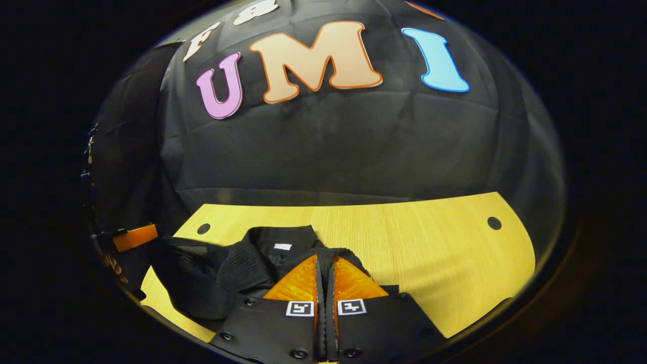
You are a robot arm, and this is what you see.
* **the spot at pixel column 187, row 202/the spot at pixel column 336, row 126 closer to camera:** The spot at pixel column 336, row 126.
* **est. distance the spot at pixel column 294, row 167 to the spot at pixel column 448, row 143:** 51.8 centimeters.
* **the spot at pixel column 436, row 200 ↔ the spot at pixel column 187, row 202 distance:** 121.6 centimeters.
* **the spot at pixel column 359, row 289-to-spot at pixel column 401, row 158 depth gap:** 36.6 centimeters.
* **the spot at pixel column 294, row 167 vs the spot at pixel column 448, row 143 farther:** The spot at pixel column 294, row 167.
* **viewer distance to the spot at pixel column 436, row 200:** 36.7 centimeters.
